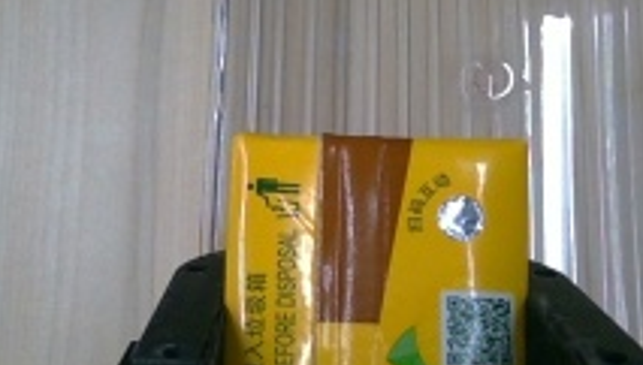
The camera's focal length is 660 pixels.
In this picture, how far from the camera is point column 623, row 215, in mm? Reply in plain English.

214 millimetres.

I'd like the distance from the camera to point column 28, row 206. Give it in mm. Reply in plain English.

Its depth is about 205 millimetres.

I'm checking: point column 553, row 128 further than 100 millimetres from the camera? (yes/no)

Yes.

